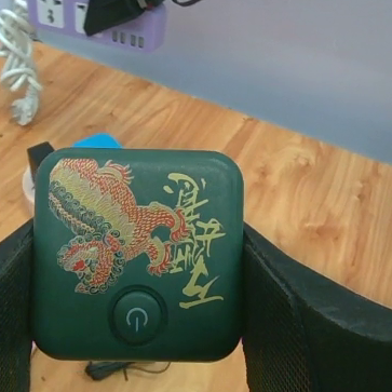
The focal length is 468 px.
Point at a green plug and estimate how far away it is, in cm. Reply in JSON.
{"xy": [139, 227], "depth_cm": 11.9}
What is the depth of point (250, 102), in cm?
73.7
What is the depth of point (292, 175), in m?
0.592
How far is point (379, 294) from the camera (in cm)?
47.4
